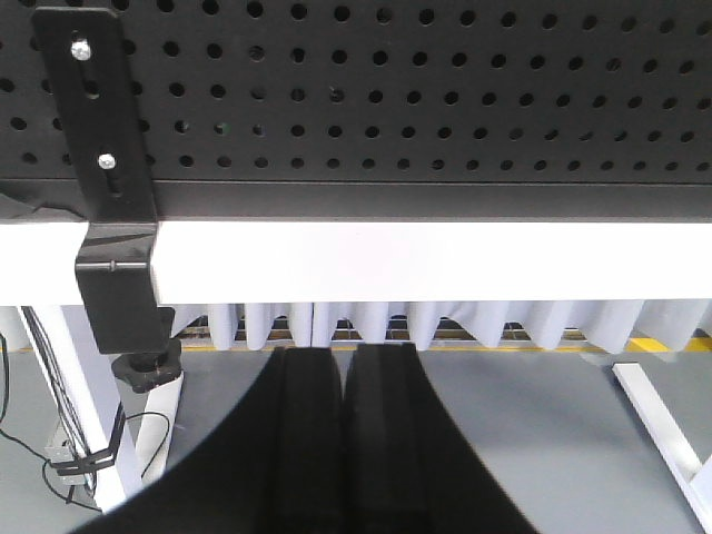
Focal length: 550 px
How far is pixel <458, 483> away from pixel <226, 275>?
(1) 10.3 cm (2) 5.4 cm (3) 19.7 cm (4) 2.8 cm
3
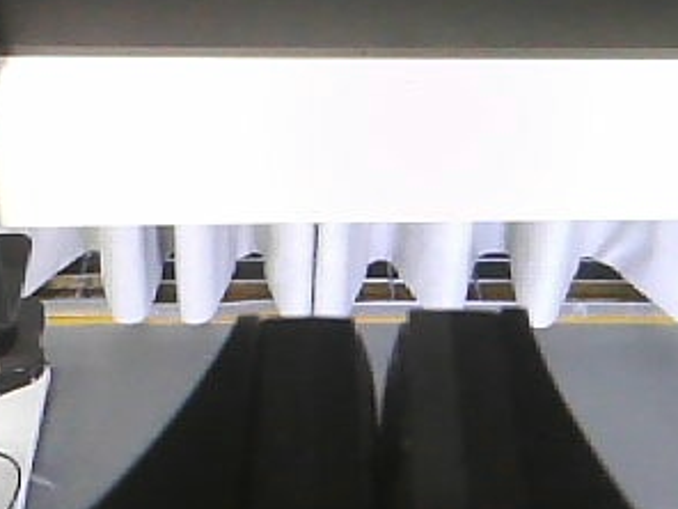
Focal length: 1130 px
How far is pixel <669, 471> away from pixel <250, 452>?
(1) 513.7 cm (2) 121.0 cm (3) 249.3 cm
2
